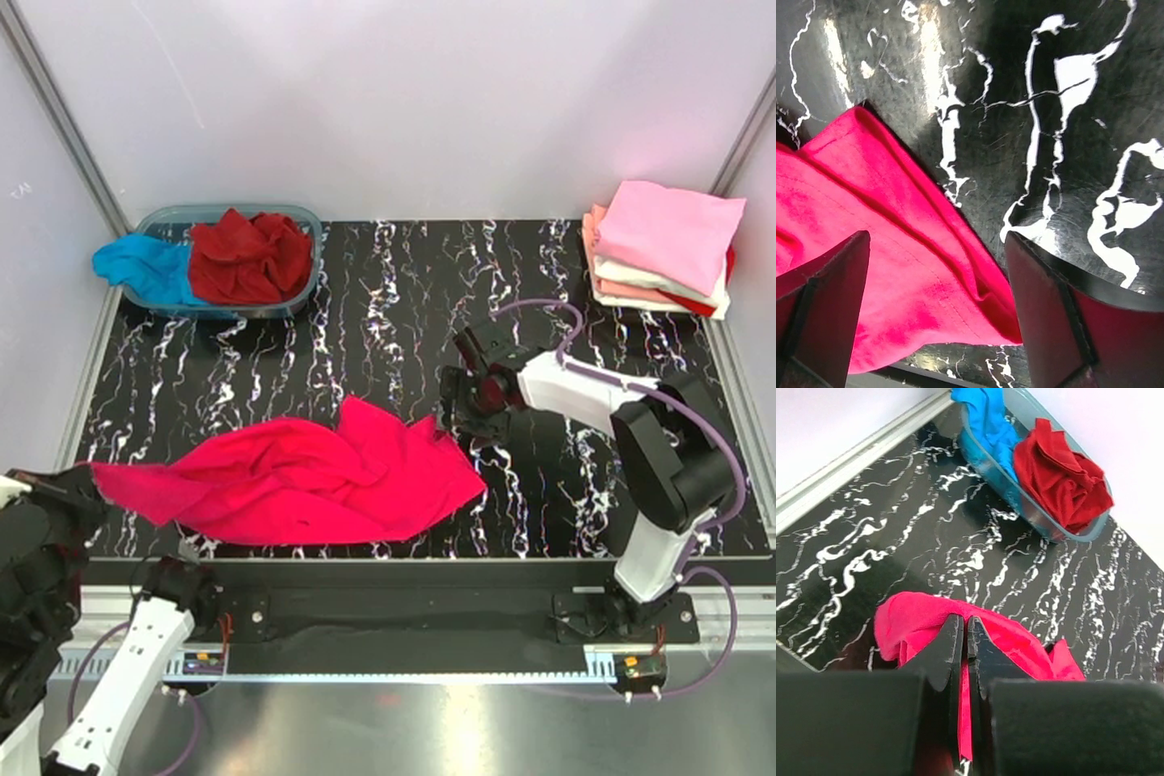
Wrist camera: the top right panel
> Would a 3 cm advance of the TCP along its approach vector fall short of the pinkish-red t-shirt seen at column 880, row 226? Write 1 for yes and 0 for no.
0
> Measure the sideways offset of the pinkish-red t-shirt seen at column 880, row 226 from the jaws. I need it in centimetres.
left 3.0
